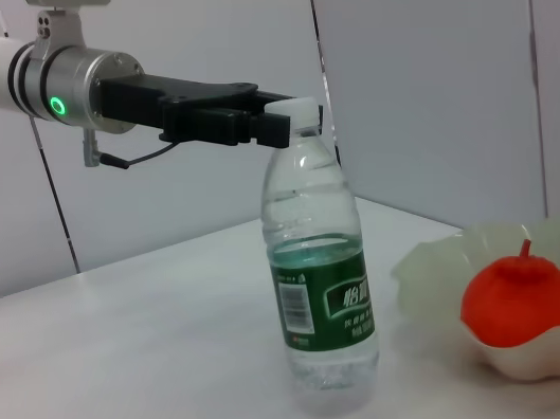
viewer distance to the spot at pixel [133, 225] (cm)	87.8
depth reading for the spot at pixel [84, 19] (cm)	80.1
range to the spot at pixel [6, 287] (cm)	82.7
the spot at pixel [395, 170] camera distance (cm)	84.2
